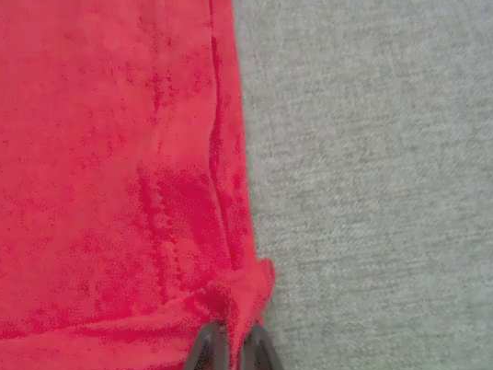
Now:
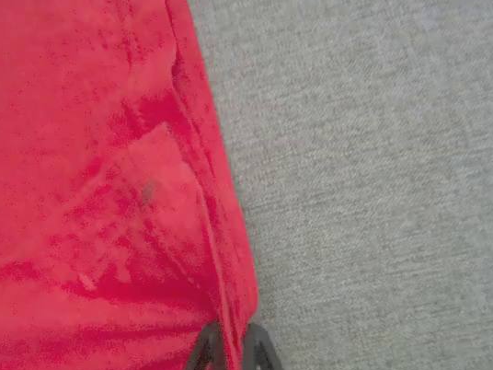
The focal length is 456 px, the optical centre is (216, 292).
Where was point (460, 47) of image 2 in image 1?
out of view
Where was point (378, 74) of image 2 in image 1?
out of view
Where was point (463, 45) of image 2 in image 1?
out of view
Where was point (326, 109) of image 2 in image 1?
out of view
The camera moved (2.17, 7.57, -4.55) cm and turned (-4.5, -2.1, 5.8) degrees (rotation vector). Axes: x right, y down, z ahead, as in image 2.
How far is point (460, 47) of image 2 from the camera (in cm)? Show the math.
Match in image 1: out of view, so can't triangulate
Estimated depth: about 12.6 cm
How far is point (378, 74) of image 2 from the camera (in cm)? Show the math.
Match in image 1: out of view, so can't triangulate
Estimated depth: about 12.9 cm
